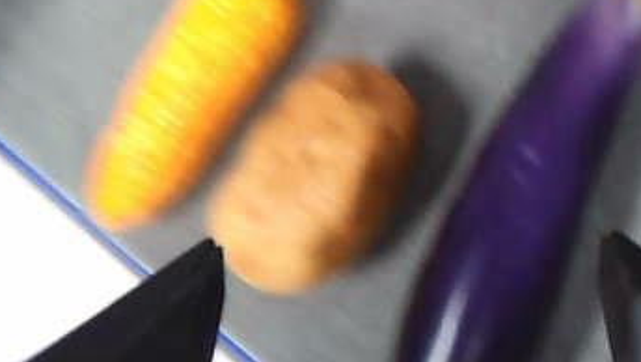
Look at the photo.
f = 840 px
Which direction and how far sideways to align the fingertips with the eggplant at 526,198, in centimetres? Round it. Roughly 4 centimetres to the right.
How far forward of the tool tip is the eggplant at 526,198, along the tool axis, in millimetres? About 137 millimetres.
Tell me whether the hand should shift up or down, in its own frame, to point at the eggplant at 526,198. You'd move down.
